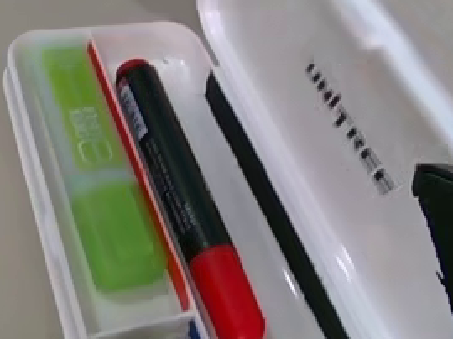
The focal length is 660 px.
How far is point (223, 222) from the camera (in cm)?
25.8
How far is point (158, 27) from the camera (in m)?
0.30
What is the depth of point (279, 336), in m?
0.23
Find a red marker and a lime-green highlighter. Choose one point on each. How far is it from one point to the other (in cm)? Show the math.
Red marker: pixel (195, 220), depth ≈ 23.9 cm
Lime-green highlighter: pixel (121, 244), depth ≈ 23.7 cm
Gap in the image plane ≈ 2.8 cm
Depth gap = 23.9 - 23.7 = 0.2 cm
Total distance = √(gap in the image plane² + depth gap²) = √(2.8² + 0.2²) = 2.8 cm
